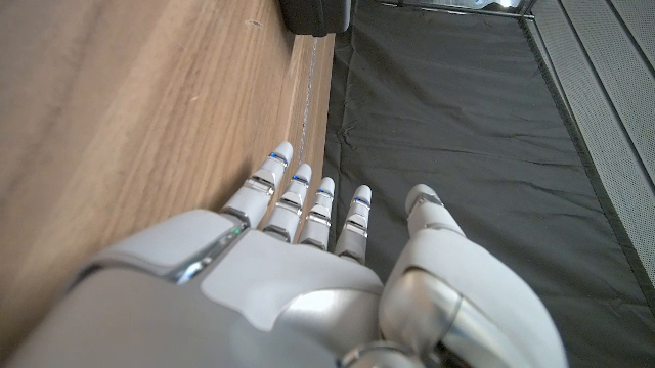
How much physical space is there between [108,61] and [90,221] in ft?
0.178

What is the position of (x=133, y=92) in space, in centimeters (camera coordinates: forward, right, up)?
(9.3, -8.1, 3.8)

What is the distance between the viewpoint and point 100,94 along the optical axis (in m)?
0.081

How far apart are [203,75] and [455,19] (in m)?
1.229

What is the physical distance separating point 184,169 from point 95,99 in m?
0.047

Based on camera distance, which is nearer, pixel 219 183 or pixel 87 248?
pixel 87 248

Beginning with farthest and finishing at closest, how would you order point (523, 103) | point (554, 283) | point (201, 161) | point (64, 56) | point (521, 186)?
point (523, 103) → point (521, 186) → point (554, 283) → point (201, 161) → point (64, 56)

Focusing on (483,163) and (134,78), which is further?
(483,163)

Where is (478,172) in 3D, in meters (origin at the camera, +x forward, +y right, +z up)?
(0.653, 0.423, 0.053)

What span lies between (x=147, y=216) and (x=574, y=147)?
1030mm

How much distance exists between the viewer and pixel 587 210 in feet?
1.984

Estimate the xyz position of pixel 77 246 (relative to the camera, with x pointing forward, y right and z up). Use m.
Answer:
(0.075, -0.084, -0.017)

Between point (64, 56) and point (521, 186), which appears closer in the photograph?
point (64, 56)

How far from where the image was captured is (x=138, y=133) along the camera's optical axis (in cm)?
9.6

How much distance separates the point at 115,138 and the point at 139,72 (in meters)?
0.030

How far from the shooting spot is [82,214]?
76 millimetres

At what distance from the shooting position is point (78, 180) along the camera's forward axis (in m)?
0.075

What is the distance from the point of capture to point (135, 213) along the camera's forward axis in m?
0.095

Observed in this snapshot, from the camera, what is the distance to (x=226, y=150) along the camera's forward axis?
0.536 ft

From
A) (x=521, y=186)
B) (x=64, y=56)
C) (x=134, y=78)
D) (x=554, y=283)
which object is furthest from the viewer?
(x=521, y=186)

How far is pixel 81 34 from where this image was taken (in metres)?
0.075

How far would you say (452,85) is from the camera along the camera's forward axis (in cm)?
80.7

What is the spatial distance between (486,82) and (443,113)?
0.794ft
